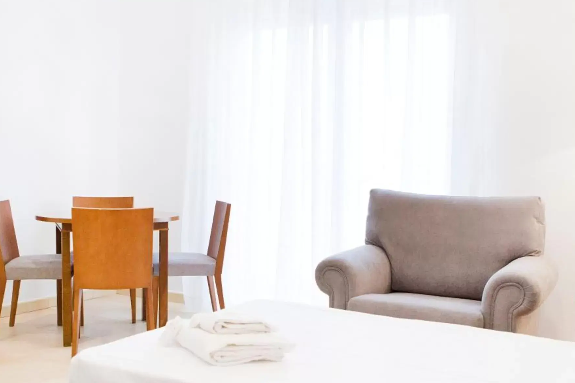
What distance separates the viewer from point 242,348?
6.26 ft

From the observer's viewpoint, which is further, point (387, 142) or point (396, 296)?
point (387, 142)

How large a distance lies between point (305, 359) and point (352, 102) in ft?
9.53

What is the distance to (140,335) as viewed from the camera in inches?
88.1

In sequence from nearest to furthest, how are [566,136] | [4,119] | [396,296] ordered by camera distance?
[396,296], [566,136], [4,119]

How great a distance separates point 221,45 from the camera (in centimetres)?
515

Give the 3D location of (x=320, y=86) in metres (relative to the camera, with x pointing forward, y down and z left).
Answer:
(4.73, -0.72, -0.23)

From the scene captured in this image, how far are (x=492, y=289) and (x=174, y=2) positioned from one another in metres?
3.59

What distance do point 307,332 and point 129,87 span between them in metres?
3.89

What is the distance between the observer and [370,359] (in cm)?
198

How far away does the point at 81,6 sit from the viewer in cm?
538

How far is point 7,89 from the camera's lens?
15.7 feet

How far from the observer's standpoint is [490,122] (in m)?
4.18

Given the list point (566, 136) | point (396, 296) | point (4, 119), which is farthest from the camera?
point (4, 119)

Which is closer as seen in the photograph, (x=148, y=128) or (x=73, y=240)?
(x=73, y=240)

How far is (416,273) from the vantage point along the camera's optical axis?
3.68 m

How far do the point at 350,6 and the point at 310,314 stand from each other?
8.88 ft

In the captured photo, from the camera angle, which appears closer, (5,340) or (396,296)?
(396,296)

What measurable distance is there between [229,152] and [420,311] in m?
2.39

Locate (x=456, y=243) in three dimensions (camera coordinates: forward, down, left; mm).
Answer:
(3635, 276, -900)

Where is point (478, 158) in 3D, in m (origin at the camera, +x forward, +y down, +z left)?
(4.21, -0.20, -1.17)

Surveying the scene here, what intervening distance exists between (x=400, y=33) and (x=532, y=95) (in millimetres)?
934

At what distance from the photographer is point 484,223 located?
3.63m
